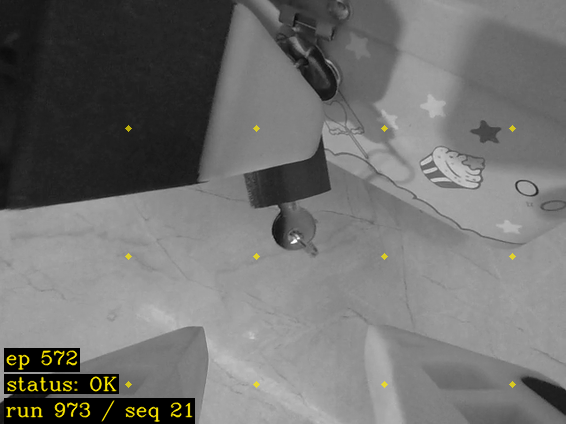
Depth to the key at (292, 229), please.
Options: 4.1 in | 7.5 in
4.1 in
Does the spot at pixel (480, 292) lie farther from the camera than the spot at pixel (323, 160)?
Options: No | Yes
Yes
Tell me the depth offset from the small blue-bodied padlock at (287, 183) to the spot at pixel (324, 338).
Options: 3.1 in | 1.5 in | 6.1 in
3.1 in
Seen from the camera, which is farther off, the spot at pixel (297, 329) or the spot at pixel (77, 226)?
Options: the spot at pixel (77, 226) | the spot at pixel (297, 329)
the spot at pixel (77, 226)
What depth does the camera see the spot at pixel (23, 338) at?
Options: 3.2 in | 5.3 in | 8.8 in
8.8 in
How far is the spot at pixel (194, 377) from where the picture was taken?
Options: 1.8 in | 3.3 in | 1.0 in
3.3 in
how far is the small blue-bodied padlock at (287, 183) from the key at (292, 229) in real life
0.6 in.
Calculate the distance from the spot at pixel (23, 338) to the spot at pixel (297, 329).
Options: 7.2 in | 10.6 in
7.2 in
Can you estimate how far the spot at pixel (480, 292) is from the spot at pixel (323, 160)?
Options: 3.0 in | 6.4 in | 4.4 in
4.4 in
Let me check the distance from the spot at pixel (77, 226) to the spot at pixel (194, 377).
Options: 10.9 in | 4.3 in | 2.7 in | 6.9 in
6.9 in
